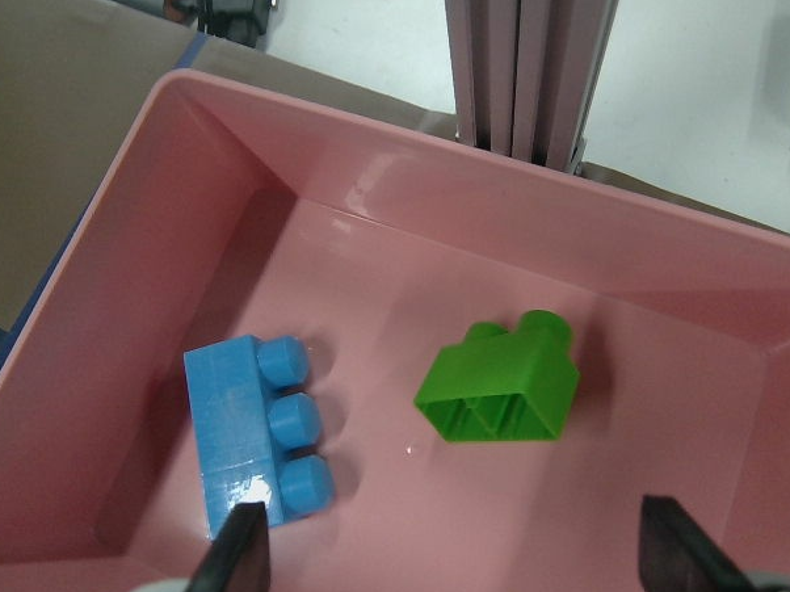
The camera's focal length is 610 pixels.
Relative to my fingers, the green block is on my right.
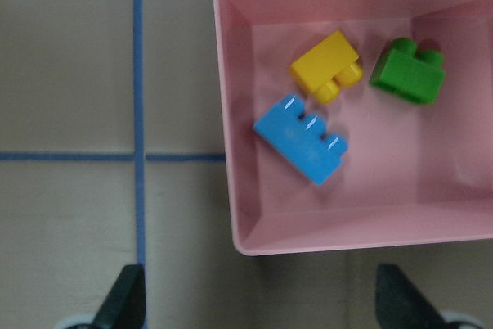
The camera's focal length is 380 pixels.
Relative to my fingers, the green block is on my right.
